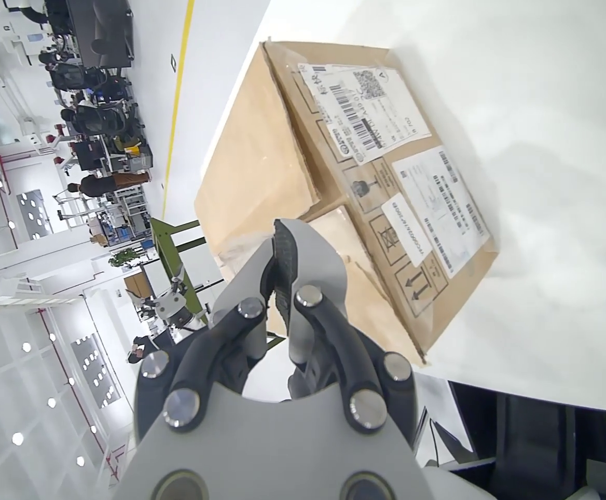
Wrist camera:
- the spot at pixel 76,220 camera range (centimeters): 509.4
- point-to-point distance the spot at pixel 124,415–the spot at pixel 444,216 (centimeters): 791.2
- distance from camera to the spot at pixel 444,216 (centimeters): 22.3
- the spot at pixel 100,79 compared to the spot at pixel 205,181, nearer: spot at pixel 205,181
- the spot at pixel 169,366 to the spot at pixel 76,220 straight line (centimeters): 726.1
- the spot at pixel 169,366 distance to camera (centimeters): 6.7
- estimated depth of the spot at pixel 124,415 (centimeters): 546.3
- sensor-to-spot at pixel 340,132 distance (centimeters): 17.9
